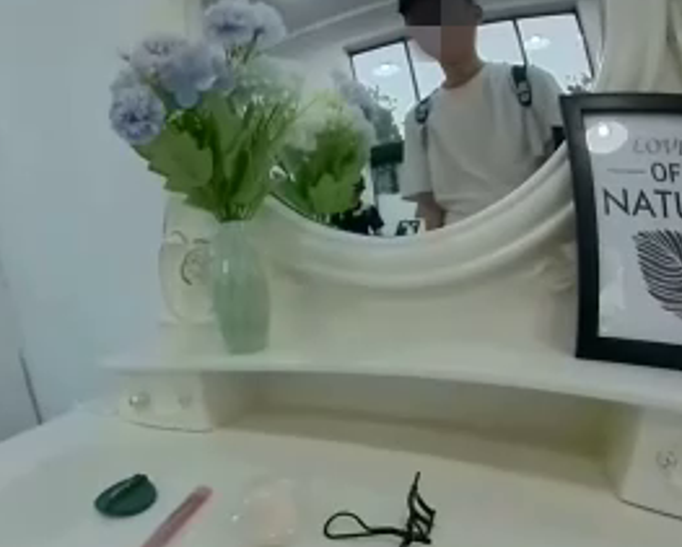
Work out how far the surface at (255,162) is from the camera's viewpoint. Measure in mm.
about 372 mm
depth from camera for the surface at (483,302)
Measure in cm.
about 39.5 cm
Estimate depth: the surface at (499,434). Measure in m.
about 0.369 m
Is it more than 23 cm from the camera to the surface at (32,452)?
yes
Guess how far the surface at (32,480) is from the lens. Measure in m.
about 0.272 m
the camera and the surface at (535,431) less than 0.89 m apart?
yes
